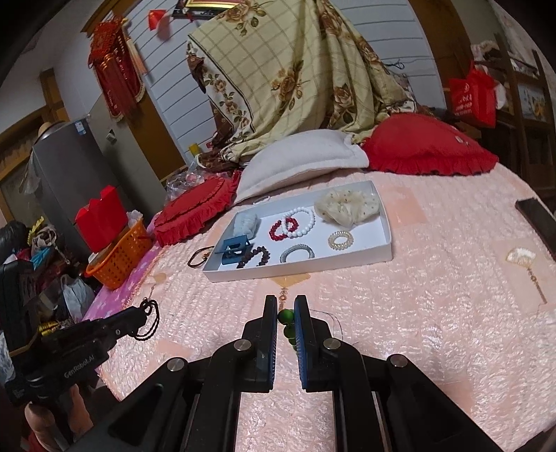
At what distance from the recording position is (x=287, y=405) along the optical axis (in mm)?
171

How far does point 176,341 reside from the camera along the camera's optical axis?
0.31 m

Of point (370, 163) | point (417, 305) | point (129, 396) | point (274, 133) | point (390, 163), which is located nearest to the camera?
point (129, 396)

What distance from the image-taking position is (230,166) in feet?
3.54

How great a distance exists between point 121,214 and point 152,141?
3.249ft

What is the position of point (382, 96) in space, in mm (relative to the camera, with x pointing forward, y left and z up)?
(843, -505, 653)

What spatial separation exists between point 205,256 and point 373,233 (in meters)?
0.37

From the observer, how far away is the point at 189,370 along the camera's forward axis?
62 mm

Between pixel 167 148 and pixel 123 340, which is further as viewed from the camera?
pixel 167 148

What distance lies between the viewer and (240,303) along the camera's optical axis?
332mm

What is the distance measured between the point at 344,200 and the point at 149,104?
5.098 ft

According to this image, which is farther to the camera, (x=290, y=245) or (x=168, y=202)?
(x=168, y=202)

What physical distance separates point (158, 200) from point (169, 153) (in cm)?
49.2

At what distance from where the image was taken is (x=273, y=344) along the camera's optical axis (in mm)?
78

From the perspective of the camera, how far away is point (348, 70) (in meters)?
0.81

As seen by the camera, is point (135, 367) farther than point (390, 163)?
No

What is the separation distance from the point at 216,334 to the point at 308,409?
0.18 metres

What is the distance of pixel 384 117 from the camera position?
90.2 cm

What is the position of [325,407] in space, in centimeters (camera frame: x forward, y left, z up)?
(15.5, -4.7, -17.8)

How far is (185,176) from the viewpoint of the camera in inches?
45.18

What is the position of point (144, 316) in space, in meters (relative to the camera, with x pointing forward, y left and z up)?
(0.174, 0.135, -0.087)

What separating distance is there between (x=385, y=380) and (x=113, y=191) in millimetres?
865

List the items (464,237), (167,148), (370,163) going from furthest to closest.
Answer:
(167,148) > (370,163) > (464,237)
